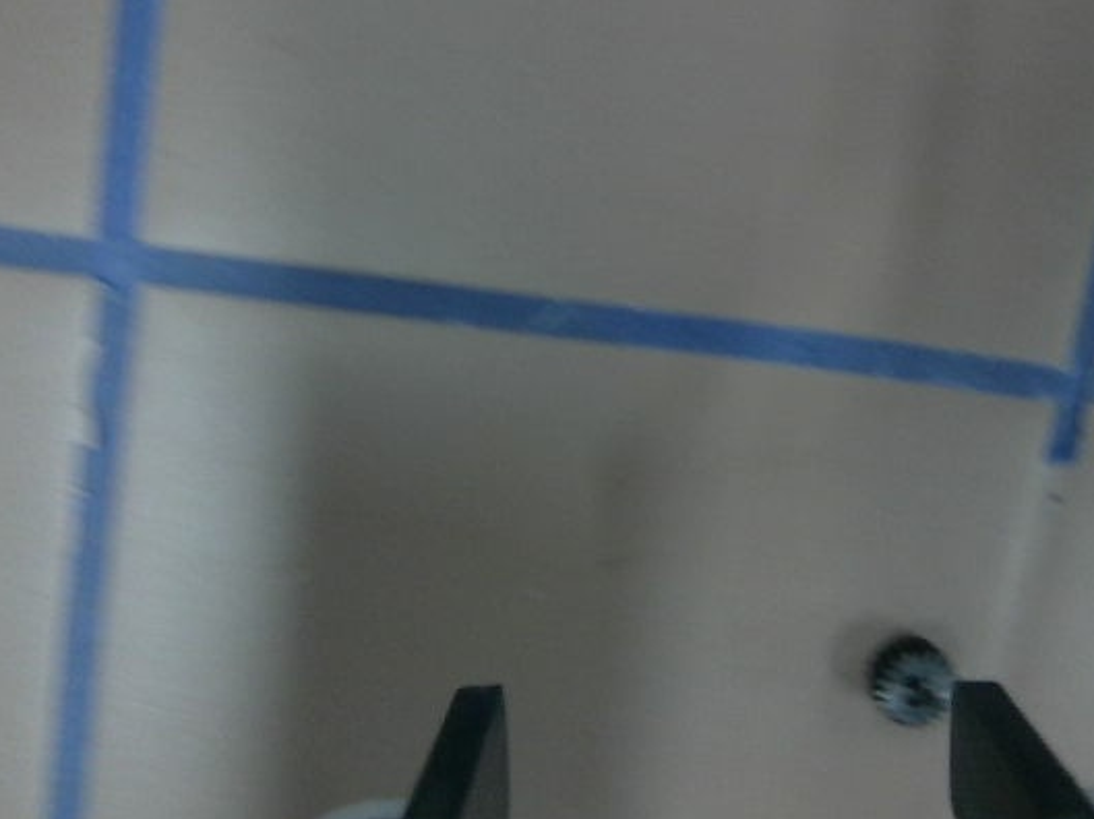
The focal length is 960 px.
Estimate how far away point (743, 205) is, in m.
0.240
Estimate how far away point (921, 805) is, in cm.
27.0
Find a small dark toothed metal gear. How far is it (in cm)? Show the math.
Location: (908, 675)
Edge pixels: (912, 635), (912, 724)
Apparent size = 724 - 635 = 89 px
Actual size ≈ 2.5 cm
Distance = focal length * actual size / apparent size = 960 * 2.5 / 89 = 27.0 cm
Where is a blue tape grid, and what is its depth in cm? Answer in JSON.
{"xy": [118, 259], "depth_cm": 23.0}
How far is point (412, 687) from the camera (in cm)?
25.3
